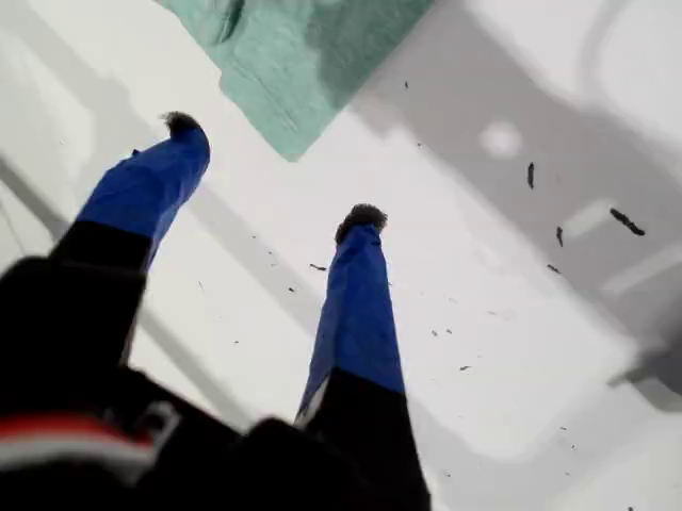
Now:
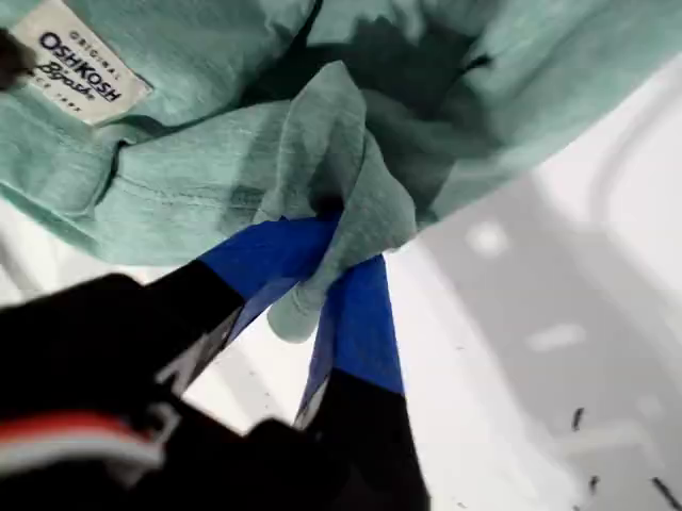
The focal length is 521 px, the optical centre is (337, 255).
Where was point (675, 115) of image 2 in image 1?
out of view
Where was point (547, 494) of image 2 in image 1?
[523, 260]
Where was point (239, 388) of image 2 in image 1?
[237, 249]
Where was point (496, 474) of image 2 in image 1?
[473, 255]
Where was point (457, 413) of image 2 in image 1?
[427, 199]
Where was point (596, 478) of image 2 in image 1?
[563, 223]
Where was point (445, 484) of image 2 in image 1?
[433, 286]
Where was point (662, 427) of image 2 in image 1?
[610, 137]
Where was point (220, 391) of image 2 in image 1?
[222, 260]
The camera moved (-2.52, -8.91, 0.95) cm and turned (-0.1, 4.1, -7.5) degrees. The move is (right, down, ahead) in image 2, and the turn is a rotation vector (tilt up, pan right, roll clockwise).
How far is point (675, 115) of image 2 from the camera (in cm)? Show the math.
Same point in image 1: out of view, so can't triangulate
Depth by eye ~ 13.7 cm
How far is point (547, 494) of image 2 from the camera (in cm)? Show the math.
Same point in image 1: (523, 260)
Lens distortion: small
Without the rotation = (523, 260) rotated by (0.1, -4.1, 7.5) degrees = (480, 280)
Shift in y = 280 - 494 = -214 px
Pixels from centre = 280 - 255 = 25 px
Depth = (focal length * move down - pixels from centre * move ahead) / shift = (521 * (-8.91) - 25 * 0.95) / (-214) = (-4642.11 - 23.75) / (-214) = -4665.86 / (-214) = 21.8 cm
